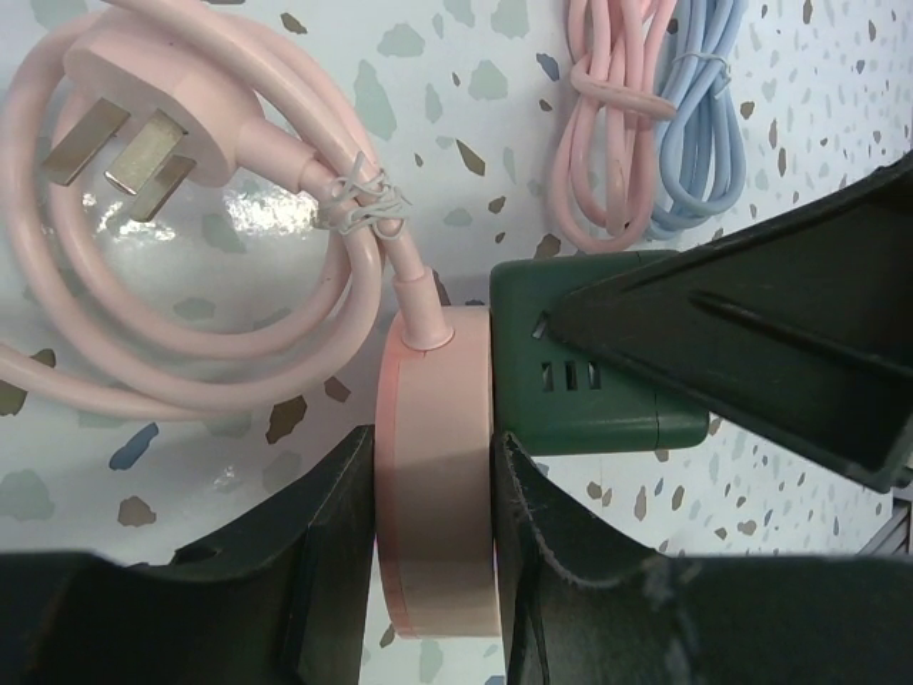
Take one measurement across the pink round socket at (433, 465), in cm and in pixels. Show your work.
Actual size ~ 7.4 cm
Endpoints: (430, 351), (439, 636)
Size in the image = sqrt((439 - 430)**2 + (636 - 351)**2) = 285 px
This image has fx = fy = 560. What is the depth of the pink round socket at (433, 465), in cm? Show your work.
Distance from the camera = focal length * actual size / size in the image = 560 * 7.4 / 285 = 14.5 cm
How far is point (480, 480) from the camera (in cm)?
13.2
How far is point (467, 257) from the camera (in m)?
0.23
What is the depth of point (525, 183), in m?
0.25
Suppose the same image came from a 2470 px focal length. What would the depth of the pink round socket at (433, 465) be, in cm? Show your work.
Distance from the camera = focal length * actual size / size in the image = 2470 * 7.4 / 285 = 64.1 cm
